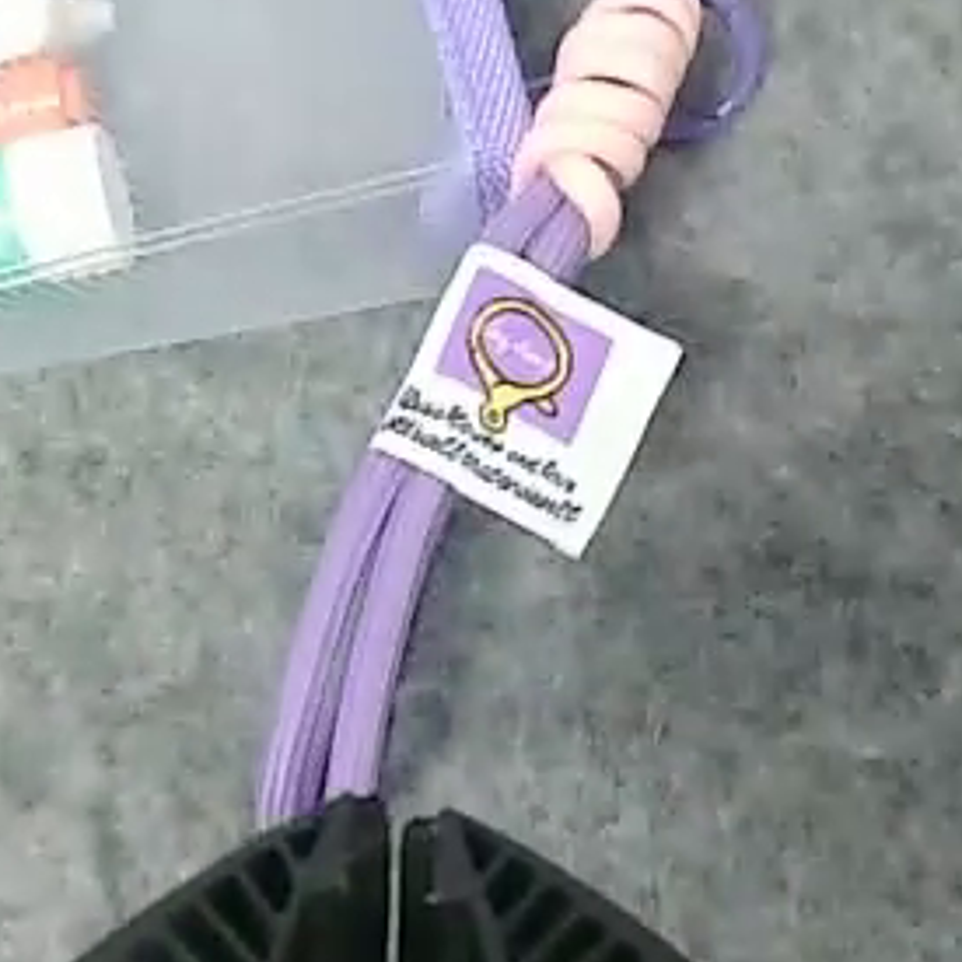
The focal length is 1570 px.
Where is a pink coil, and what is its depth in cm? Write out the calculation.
Position in the image: (617, 71)
Edge pixels: (553, 77), (667, 123)
Span in the image = sqrt((667 - 553)^2 + (123 - 77)^2) = 123 px
Physical span ≈ 1.7 cm
Depth = focal length * physical span / span in the image = 1570 * 1.7 / 123 = 21.7 cm
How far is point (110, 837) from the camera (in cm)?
22.3
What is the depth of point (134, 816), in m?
0.223
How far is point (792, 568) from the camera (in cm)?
22.5
